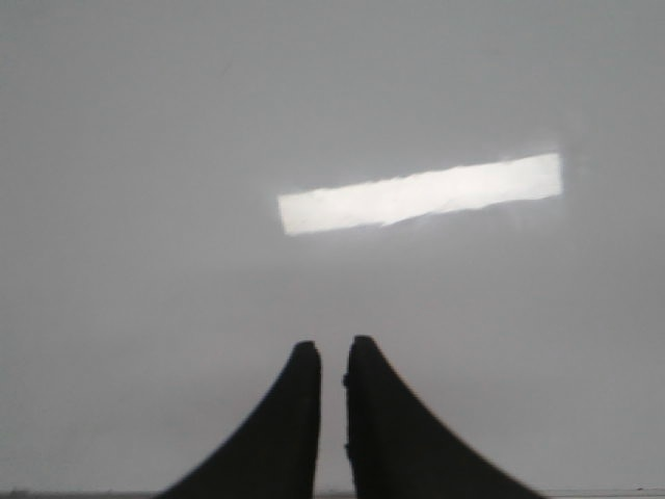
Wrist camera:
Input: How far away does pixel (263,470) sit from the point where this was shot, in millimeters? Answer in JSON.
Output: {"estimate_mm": 67}
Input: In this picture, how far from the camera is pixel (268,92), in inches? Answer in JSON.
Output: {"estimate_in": 13.5}
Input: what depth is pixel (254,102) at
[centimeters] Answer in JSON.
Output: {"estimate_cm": 34.3}
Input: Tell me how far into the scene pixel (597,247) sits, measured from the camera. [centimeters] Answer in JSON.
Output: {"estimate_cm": 29.1}
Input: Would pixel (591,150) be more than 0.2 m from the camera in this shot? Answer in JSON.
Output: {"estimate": true}
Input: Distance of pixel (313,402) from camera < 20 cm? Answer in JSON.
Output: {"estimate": true}
